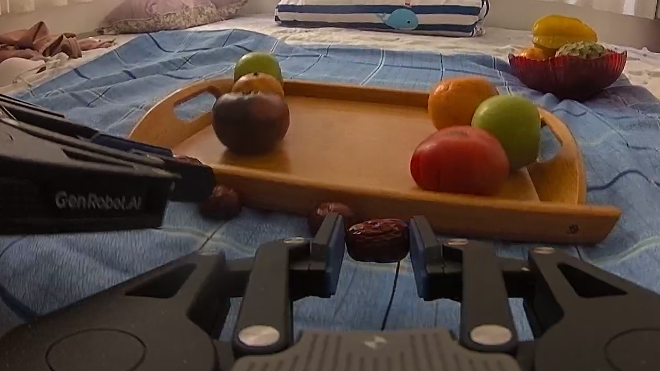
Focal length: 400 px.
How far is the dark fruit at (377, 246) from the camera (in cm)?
14.9
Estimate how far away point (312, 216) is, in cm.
22.3
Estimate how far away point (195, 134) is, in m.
0.339
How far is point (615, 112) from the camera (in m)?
0.491
